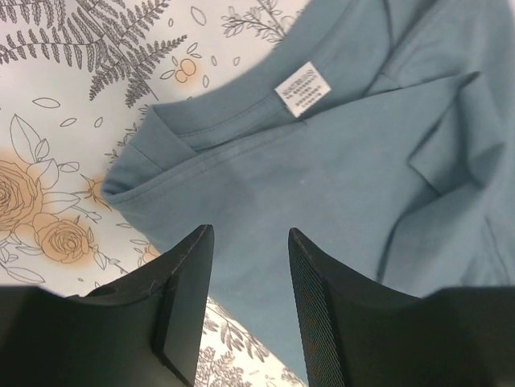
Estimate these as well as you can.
<question>the white label how wide
Answer in centimetres. Leave out the unit.</question>
<answer>2.5</answer>
<question>At what distance from the camera does the cloth at column 394, row 171 appear (centimetres)? Leave out the unit.</question>
<answer>22.0</answer>
<question>From this vantage point, how far off is the white label (centimetres)? Leave out the unit.</question>
<answer>18.0</answer>
